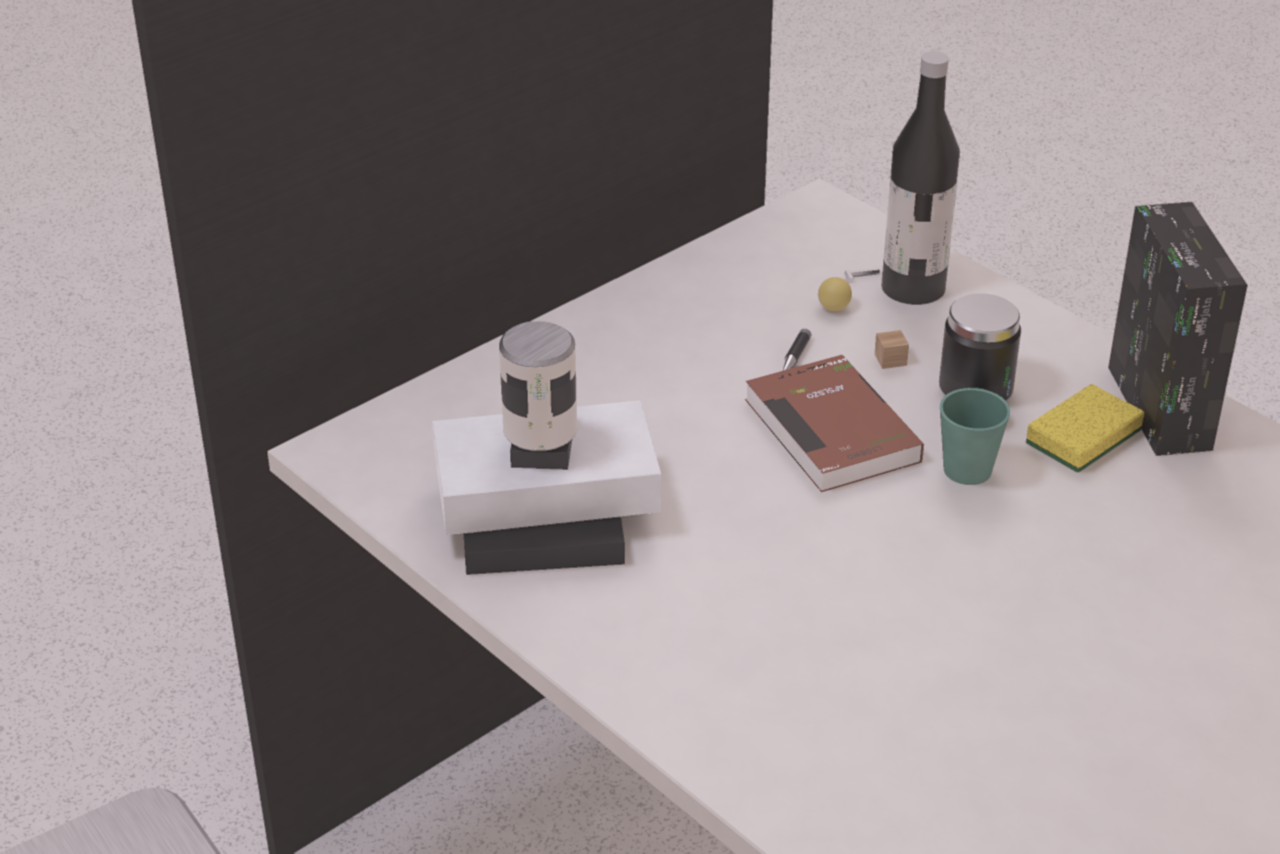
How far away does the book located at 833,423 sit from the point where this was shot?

2.2 meters

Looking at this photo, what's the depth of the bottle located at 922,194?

2.4 meters

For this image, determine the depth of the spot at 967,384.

2.3 meters

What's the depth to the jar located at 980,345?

2.2 meters

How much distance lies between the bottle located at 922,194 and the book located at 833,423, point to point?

0.3 meters

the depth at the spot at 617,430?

2.1 meters

